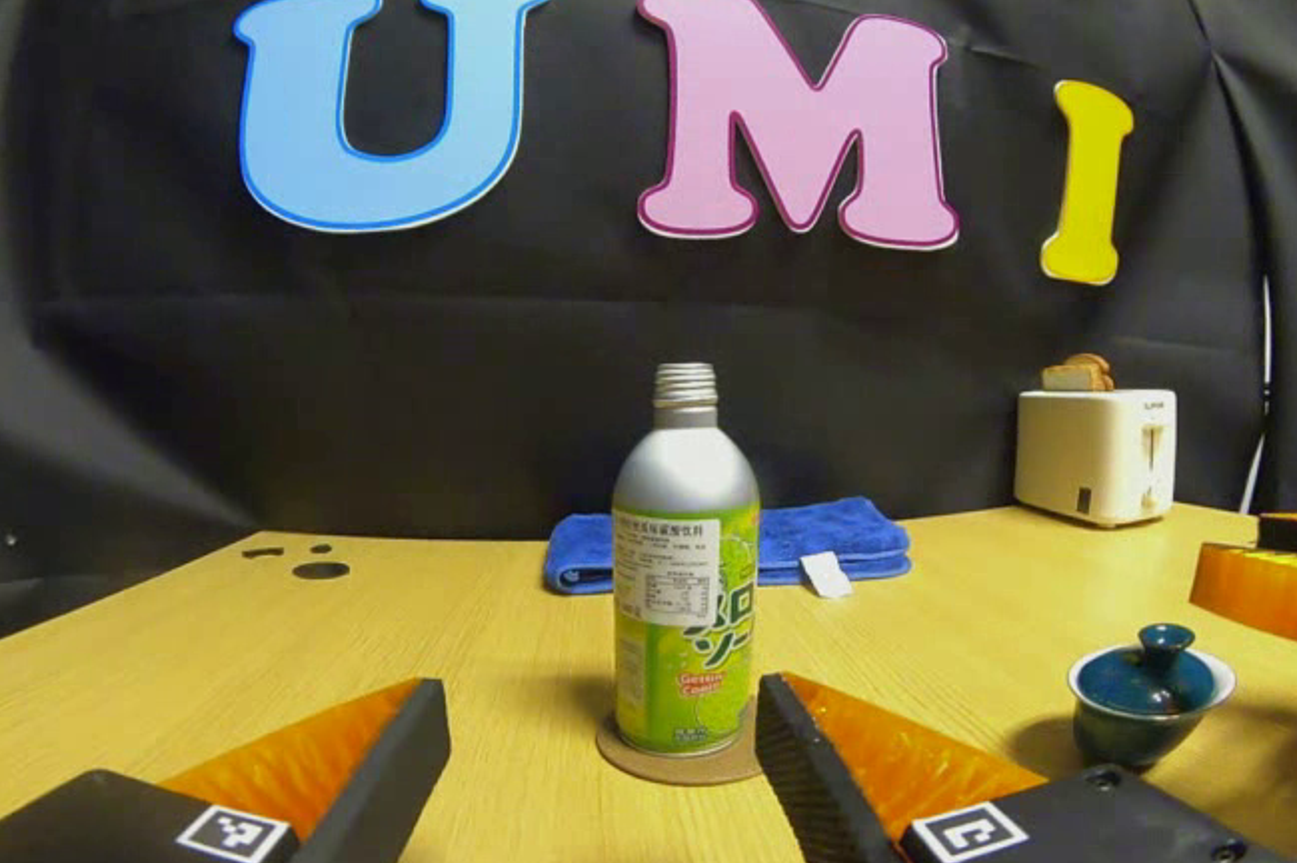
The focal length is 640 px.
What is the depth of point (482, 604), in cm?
49.2
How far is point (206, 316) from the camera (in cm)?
56.6
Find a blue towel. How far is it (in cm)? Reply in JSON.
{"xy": [838, 528], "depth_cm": 59.5}
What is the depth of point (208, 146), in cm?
52.5
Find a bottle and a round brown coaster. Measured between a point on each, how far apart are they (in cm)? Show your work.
Bottle: at (688, 504), depth ≈ 25.1 cm
Round brown coaster: at (714, 768), depth ≈ 24.4 cm
Offset in the image plane ≈ 14.7 cm
Depth offset = 25.1 - 24.4 = 0.7 cm
Total distance = sqrt(offset in the image plane^2 + depth offset^2) = sqrt(14.7^2 + 0.7^2) = 14.7 cm
